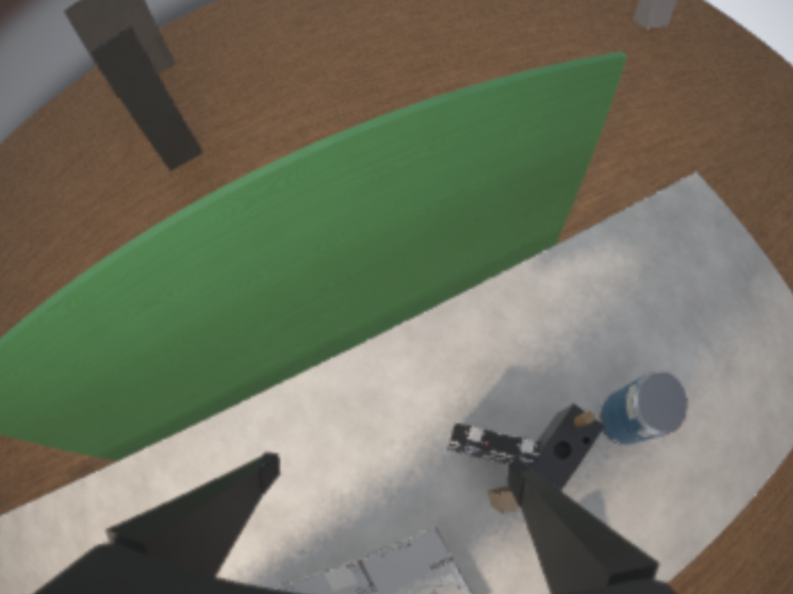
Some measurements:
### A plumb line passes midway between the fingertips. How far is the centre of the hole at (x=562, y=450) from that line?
0.16m.

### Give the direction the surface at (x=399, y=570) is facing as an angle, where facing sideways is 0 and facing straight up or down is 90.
90 deg.

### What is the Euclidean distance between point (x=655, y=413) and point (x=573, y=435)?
0.09m.

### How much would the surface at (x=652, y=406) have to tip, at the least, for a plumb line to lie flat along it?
89 deg.

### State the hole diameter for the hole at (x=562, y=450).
0.02m.

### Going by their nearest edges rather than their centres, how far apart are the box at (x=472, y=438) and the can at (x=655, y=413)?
0.11m.

